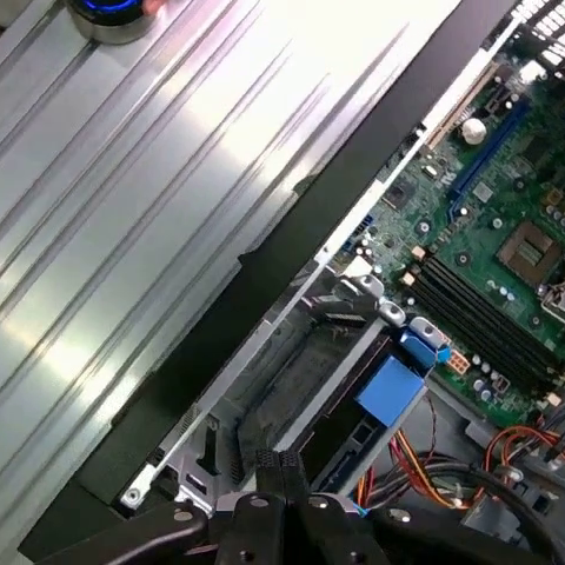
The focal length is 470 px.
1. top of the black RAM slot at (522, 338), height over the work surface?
Its top is 2.7cm up.
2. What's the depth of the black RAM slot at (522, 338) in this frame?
35.1cm or so.
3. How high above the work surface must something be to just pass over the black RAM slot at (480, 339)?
It reaches 2.5cm.
